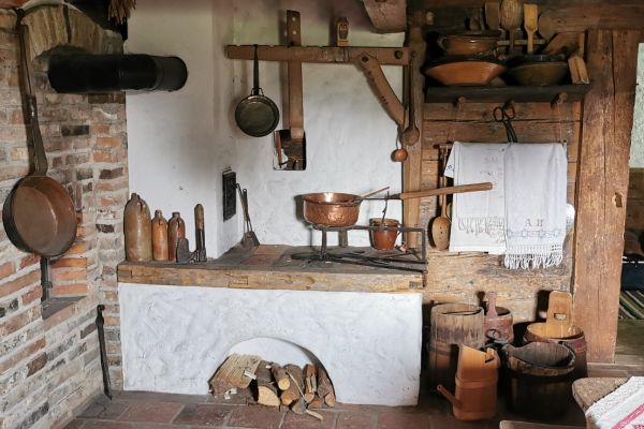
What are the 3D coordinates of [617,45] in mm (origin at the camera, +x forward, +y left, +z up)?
(3791, -1642, 939)

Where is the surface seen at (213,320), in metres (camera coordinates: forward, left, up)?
(3.66, 0.58, -0.57)

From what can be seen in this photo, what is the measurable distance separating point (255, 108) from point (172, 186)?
64 cm

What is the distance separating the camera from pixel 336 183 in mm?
4078

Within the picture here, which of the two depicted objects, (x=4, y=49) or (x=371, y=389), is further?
(x=371, y=389)

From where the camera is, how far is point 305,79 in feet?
13.1

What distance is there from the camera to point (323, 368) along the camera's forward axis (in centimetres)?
381

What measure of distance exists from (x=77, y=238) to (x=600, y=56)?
3007 millimetres

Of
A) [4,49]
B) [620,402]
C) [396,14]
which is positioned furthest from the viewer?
[396,14]

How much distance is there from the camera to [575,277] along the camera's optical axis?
13.2 feet

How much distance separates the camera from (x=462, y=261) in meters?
4.07

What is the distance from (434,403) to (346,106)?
1742 mm

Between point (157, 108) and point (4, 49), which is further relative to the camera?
point (157, 108)

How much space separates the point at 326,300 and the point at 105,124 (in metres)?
1.49

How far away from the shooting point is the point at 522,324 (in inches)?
162

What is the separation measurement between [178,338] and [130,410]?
439 mm

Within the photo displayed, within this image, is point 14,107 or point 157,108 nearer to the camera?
point 14,107

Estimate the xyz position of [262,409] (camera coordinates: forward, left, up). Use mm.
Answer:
(3605, 315, -1029)

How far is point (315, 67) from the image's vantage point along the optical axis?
3.97 m

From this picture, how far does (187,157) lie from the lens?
373 cm

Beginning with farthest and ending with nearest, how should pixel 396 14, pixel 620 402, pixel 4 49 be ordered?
pixel 396 14, pixel 4 49, pixel 620 402

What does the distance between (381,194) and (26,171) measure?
1.96 m

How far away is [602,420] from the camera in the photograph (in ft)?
6.57
